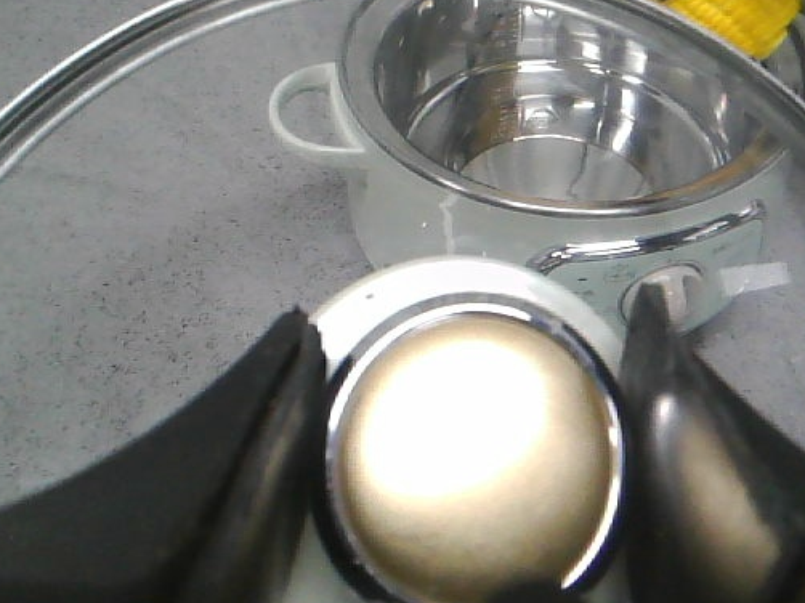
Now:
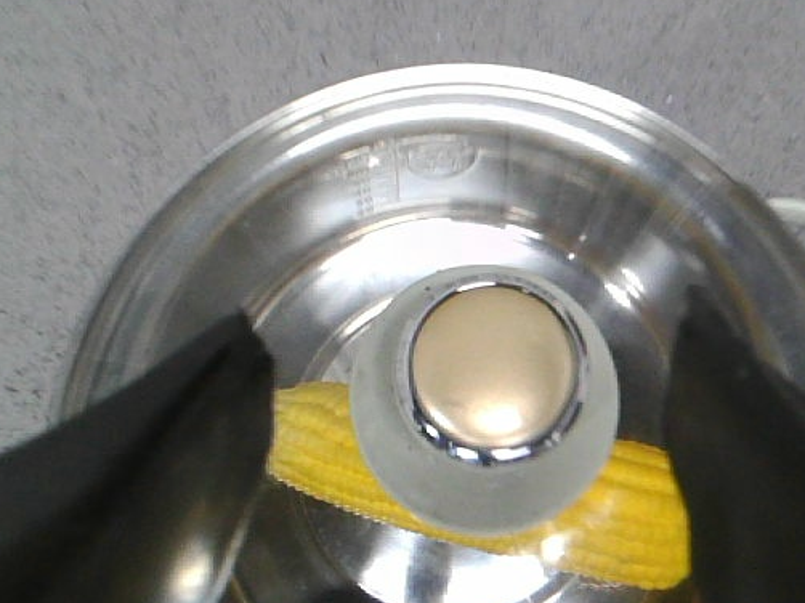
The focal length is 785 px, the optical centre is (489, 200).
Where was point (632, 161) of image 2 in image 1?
out of view
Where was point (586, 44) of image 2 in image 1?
hidden
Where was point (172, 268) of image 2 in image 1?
out of view
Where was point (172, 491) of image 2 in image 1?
on the gripper
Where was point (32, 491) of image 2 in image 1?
on the gripper
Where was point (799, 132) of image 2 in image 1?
out of view
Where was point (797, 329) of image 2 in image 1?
hidden
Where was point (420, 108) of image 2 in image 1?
out of view
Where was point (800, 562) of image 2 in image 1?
on the gripper
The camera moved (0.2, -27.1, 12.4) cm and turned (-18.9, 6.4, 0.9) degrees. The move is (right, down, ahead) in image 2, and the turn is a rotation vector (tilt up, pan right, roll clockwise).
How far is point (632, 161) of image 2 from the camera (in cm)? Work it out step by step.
Same point in image 1: out of view, so can't triangulate
Estimated depth ≈ 27.6 cm
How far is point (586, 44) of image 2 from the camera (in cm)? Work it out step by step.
Same point in image 1: hidden, so can't triangulate
Estimated depth ≈ 45.6 cm
